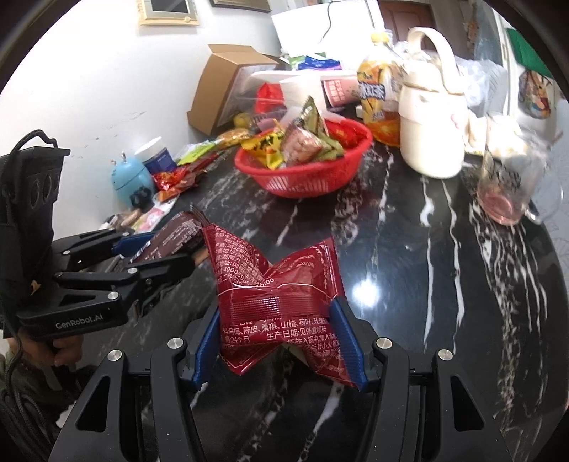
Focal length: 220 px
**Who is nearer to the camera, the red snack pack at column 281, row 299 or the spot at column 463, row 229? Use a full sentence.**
The nearer one is the red snack pack at column 281, row 299.

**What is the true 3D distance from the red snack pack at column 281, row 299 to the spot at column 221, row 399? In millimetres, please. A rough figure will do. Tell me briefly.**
Close to 107 mm.

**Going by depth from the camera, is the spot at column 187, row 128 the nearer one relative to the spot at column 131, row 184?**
no

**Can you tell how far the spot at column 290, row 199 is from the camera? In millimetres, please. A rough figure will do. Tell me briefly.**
271 mm.

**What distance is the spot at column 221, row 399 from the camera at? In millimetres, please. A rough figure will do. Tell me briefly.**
I'd estimate 130 mm.

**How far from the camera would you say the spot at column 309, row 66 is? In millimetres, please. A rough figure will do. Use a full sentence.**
The camera is 481 mm from the spot at column 309, row 66.

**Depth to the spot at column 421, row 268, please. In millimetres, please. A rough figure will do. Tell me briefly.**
Close to 159 mm.

